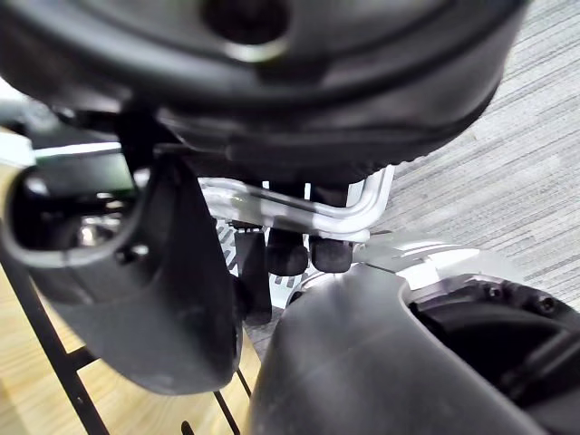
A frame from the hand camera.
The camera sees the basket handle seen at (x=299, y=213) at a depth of 9 centimetres.
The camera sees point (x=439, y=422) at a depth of 10 centimetres.
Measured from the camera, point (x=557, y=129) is 59 centimetres away.
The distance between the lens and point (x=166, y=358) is 6 centimetres.
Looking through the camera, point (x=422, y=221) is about 66 centimetres away.
